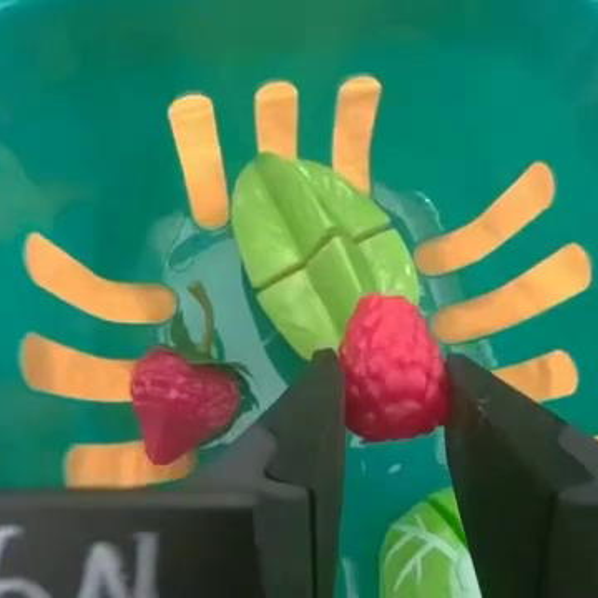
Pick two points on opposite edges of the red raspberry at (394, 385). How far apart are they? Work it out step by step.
Real size ≈ 2.9 cm
Edge pixels: (386, 296), (399, 438)
Size in pixels = √((399 - 386)² + (438 - 296)²) = 143 px
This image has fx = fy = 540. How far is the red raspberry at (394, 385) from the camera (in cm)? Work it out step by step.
Depth = focal length · real size / size in pixels = 540 · 2.9 / 143 = 11.0 cm
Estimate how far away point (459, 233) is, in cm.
19.4
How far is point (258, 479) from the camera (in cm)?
6.0
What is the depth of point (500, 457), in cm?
7.2
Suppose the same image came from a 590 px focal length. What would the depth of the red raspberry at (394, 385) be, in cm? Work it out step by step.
Depth = focal length · real size / size in pixels = 590 · 2.9 / 143 = 12.0 cm
